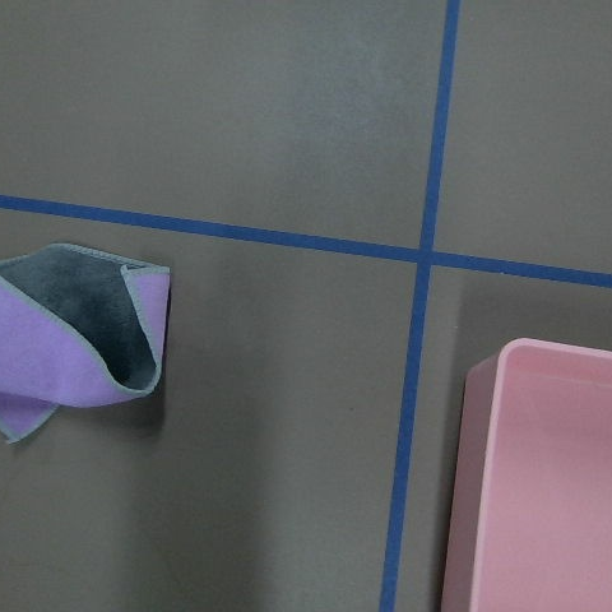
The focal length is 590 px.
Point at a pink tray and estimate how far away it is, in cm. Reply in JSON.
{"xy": [579, 491], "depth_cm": 41.0}
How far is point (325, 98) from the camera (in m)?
0.459
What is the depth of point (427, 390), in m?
0.424
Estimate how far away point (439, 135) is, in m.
0.453
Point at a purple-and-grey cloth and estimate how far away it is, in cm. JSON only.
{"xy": [43, 330], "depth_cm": 39.2}
